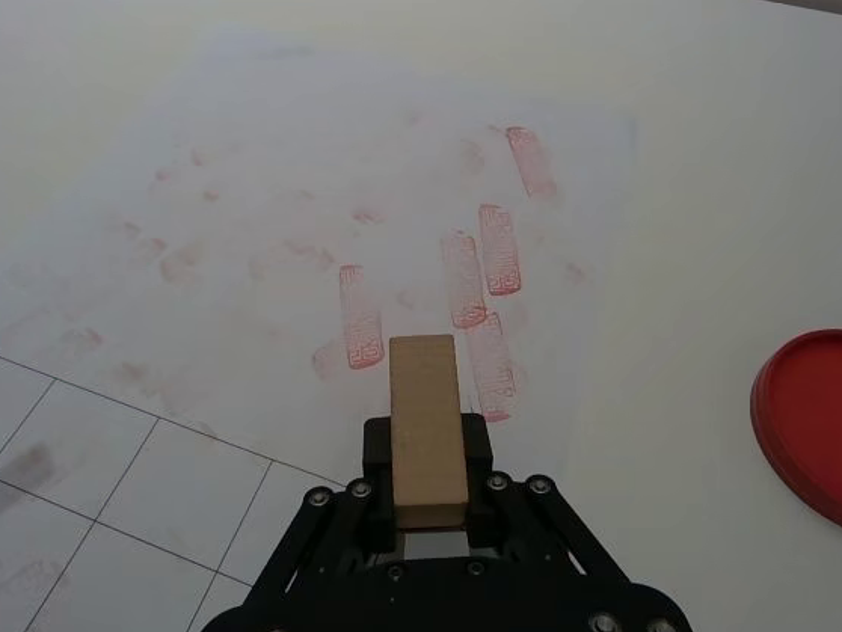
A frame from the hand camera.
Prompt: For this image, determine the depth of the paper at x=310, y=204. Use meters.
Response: Roughly 0.233 m.

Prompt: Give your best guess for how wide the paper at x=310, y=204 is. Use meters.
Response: Roughly 0.208 m.

